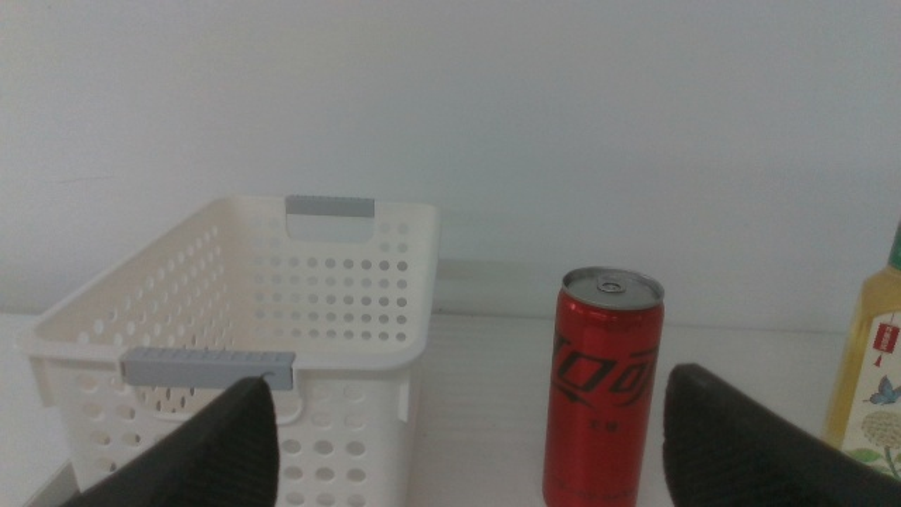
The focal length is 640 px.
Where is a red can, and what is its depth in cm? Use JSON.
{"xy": [611, 297], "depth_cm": 31.6}
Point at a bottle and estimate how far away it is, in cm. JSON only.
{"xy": [865, 407], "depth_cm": 39.0}
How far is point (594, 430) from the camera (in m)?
0.33
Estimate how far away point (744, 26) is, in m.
0.54
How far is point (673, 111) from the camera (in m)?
0.57
